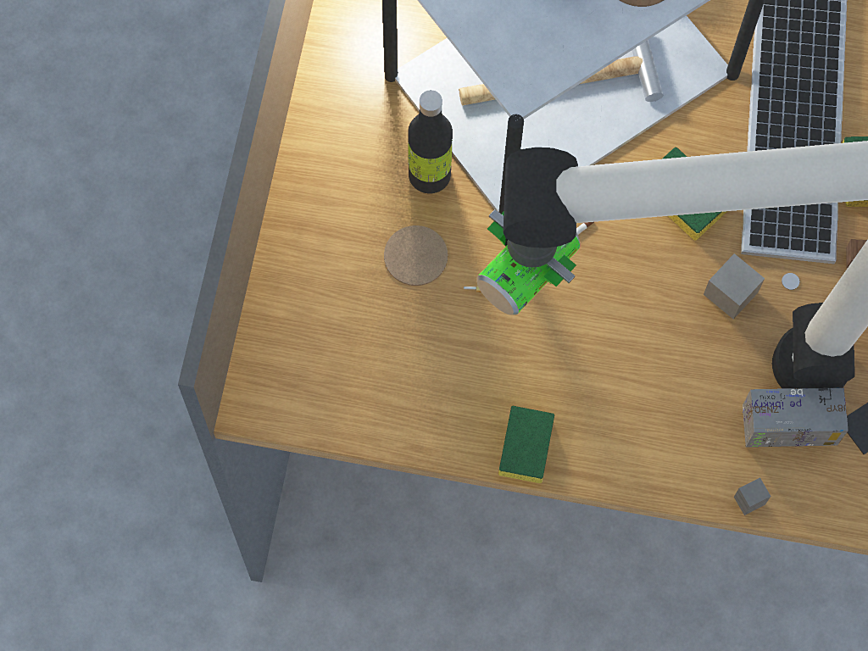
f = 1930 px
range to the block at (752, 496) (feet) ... 8.3
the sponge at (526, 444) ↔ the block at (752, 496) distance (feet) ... 1.0
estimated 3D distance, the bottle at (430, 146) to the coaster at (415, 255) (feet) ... 0.6
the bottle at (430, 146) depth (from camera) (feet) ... 8.4
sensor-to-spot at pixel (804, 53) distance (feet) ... 9.1
